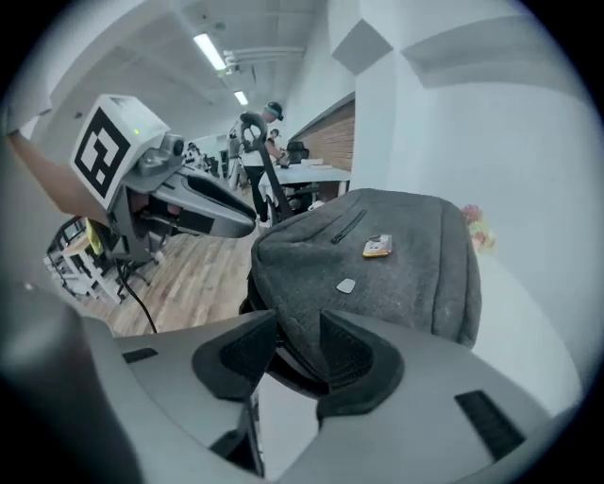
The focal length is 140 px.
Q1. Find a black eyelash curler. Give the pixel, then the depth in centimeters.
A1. I don't see the black eyelash curler anywhere in the frame.

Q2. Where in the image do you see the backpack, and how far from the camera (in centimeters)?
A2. column 396, row 265, 19 cm

